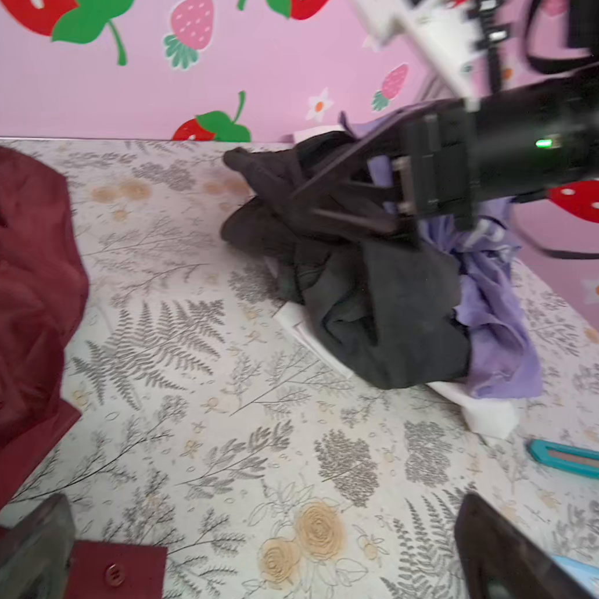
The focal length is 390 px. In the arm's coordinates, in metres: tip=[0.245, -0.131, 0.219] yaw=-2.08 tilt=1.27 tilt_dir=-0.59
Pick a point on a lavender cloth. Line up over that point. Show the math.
Lavender cloth: at (505, 369)
Going straight down, the gripper lands: below the picture
Offset right in the picture ≈ 0.282 m
Offset up in the picture ≈ 0.184 m
Picture right, in the arm's axes = (cos(yaw), sin(yaw)) = (cos(-2.08), sin(-2.08)) = (-0.487, -0.873)
Picture up, in the arm's axes = (-sin(yaw), cos(yaw)) = (0.873, -0.487)
Move = offset right × picture right + offset up × picture up = 0.282 × (-0.487, -0.873) + 0.184 × (0.873, -0.487) = (0.023, -0.336) m
New position = tip + move = (0.245, -0.131) + (0.023, -0.336) = (0.268, -0.467) m
Length of the move = √(0.023² + (-0.336)²) = 0.337 m
Already lined up (within 0.02 m)? 0.337 ≥ 0.02, so no
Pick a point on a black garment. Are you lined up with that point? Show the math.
Black garment: at (377, 292)
Going straight down, the gripper lands: below the picture
Offset right in the picture ≈ 0.139 m
Offset up in the picture ≈ 0.220 m
Picture right, in the arm's axes = (cos(yaw), sin(yaw)) = (cos(-2.08), sin(-2.08)) = (-0.487, -0.873)
Picture up, in the arm's axes = (-sin(yaw), cos(yaw)) = (0.873, -0.487)
Move = offset right × picture right + offset up × picture up = 0.139 × (-0.487, -0.873) + 0.220 × (0.873, -0.487) = (0.124, -0.228) m
New position = tip + move = (0.245, -0.131) + (0.124, -0.228) = (0.369, -0.359) m
Length of the move = √(0.124² + (-0.228)²) = 0.260 m
Lined up (within 0.02 m)? 0.260 ≥ 0.02, so no
